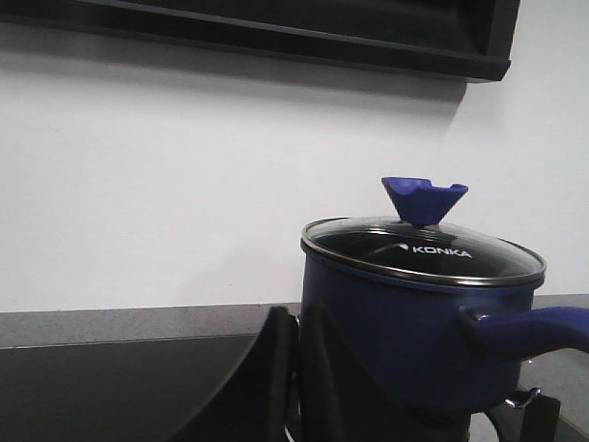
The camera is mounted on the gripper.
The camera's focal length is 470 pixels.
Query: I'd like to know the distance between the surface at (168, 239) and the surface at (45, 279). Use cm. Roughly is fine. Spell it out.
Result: Fourteen centimetres.
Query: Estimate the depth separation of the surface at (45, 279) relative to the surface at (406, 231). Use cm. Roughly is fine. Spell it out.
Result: Twenty centimetres.
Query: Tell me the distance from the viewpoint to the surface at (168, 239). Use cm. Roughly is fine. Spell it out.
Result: Fifty-six centimetres.
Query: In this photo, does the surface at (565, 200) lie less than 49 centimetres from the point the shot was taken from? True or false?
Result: False.
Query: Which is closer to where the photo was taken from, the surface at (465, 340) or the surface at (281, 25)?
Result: The surface at (465, 340).
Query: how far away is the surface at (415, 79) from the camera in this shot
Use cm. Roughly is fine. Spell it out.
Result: Sixty-one centimetres.
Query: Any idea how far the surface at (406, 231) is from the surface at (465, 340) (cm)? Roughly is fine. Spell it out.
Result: Nine centimetres.
